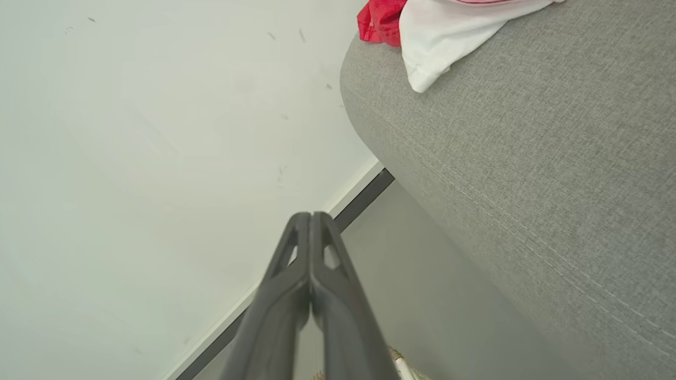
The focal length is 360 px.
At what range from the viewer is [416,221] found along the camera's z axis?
27.02 inches

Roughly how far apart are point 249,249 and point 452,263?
42.1 cm

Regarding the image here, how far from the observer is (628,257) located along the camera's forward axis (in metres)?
0.153

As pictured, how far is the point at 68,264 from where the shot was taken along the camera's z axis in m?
0.671

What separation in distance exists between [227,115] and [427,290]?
45.4 centimetres

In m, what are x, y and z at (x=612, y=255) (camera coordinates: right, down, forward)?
(0.122, 0.029, 0.159)

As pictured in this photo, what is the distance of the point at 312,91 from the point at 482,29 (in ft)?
1.349

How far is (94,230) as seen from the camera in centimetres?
65.2

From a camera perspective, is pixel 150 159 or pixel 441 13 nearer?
pixel 441 13

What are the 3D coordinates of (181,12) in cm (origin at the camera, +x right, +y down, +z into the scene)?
(-23.0, -26.1, 52.6)

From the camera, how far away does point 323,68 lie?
61.9cm

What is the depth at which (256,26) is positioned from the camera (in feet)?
1.847

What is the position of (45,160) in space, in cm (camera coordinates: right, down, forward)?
(-49.1, -5.0, 57.0)

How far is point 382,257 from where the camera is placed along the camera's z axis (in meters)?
0.699

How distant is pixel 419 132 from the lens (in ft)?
0.978

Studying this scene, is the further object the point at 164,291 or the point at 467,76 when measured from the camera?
the point at 164,291

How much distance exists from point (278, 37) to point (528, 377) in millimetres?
601

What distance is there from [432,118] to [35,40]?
56.9 cm

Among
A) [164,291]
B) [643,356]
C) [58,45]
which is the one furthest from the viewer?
[164,291]

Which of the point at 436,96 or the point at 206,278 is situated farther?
the point at 206,278

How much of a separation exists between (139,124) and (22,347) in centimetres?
62.6

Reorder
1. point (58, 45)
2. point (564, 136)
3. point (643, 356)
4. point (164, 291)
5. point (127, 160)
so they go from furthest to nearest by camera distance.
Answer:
1. point (164, 291)
2. point (127, 160)
3. point (58, 45)
4. point (564, 136)
5. point (643, 356)

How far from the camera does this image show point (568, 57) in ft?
0.660
